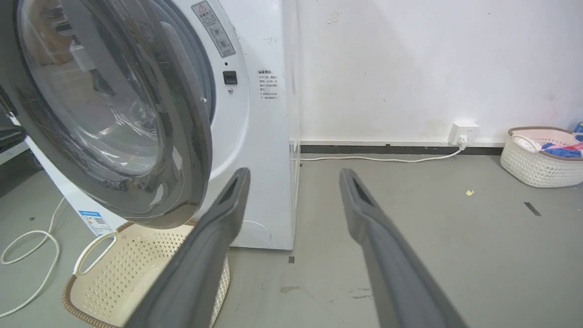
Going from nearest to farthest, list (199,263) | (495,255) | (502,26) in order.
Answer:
(199,263)
(495,255)
(502,26)

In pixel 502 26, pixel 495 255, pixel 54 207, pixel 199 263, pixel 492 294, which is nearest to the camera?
pixel 199 263

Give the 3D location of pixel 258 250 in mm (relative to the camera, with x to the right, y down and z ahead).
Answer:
(-90, 256, 641)

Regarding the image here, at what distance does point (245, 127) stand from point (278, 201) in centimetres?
18.5

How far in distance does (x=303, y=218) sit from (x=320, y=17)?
0.68 meters

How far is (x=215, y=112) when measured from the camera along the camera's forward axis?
41.2 cm

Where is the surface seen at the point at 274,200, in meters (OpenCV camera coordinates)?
(-0.033, 0.086, 0.499)

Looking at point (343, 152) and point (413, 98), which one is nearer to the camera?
point (413, 98)

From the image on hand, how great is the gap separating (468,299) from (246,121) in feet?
2.12

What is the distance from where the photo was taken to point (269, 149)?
423 mm

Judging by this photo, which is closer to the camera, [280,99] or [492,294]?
[280,99]

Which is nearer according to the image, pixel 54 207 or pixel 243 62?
pixel 243 62

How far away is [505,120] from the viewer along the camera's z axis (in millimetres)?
882

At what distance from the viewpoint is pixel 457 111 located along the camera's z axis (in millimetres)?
885

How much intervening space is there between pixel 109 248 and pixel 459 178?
3.774ft

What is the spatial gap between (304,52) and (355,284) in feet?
2.48

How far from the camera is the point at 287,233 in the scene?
560mm

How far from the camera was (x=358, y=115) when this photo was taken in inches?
36.54

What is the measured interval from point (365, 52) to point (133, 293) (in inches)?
39.91

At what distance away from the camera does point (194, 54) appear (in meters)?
0.35

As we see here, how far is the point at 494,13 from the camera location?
69.0 cm

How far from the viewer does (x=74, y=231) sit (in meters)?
0.71

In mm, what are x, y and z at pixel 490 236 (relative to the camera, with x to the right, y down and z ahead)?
(600, 221, 637)
